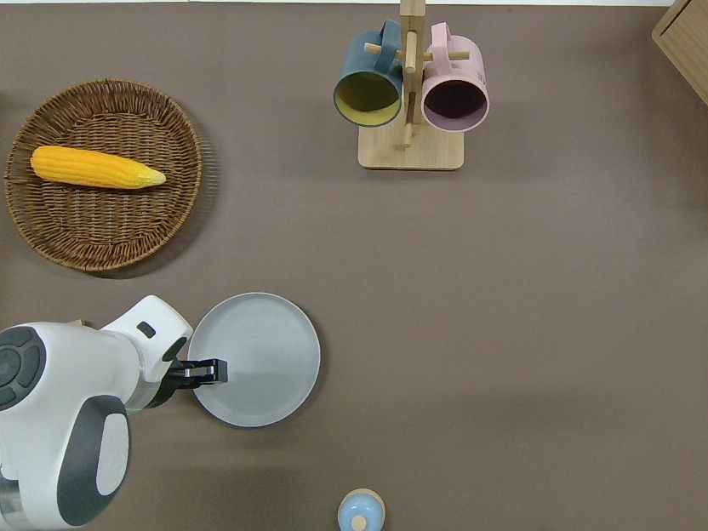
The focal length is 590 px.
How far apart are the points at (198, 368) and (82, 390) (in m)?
0.207
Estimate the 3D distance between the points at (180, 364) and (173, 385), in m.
0.028
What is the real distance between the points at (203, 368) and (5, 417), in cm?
25.9
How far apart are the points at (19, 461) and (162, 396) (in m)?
0.197
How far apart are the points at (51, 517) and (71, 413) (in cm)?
8.2
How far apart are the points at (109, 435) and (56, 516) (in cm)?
7.0
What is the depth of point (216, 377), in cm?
72.4
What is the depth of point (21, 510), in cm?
48.5
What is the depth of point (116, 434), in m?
0.534
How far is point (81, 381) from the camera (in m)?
0.516
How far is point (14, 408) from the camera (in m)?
0.471
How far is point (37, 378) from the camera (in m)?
0.478
